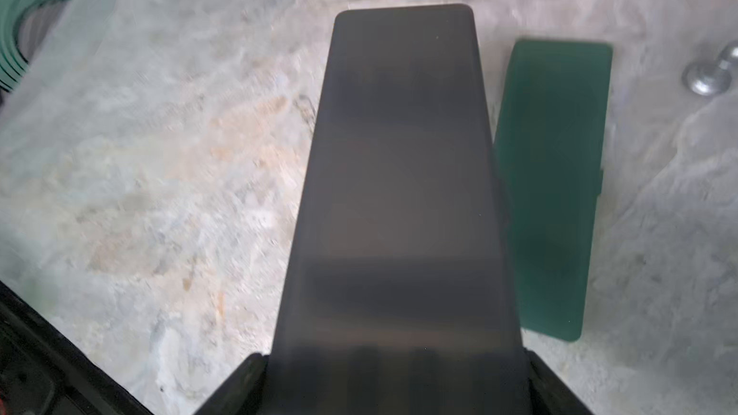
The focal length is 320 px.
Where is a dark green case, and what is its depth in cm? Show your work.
Location: (557, 80)
Edges: (534, 330), (558, 41)
Size in the image = sqrt((558 - 534)^2 + (330 - 41)^2) = 290 px
Physical size: about 20.0 cm
Distance = focal length * physical size / size in the image = 320 * 20.0 / 290 = 22.1 cm
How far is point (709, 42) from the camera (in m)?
0.25
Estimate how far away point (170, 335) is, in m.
0.29
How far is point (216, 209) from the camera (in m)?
0.32
